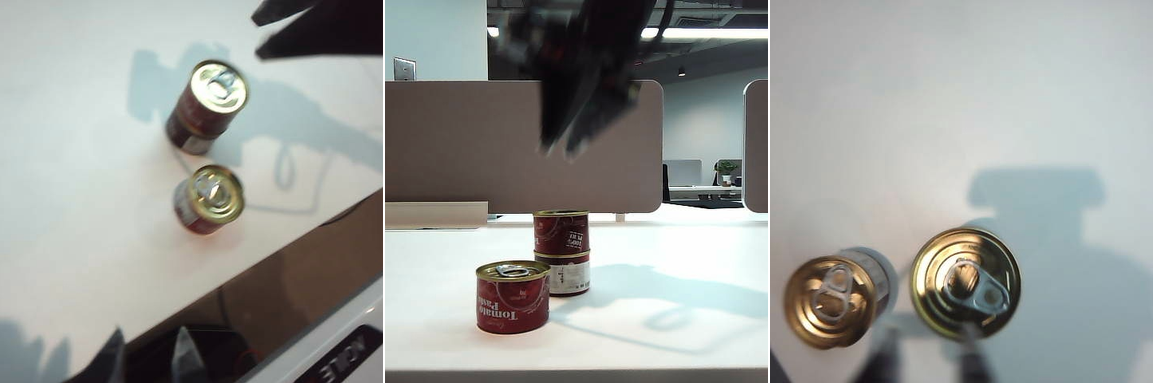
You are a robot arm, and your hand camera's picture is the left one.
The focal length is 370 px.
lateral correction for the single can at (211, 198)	Right
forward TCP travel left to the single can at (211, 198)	20.5 centimeters
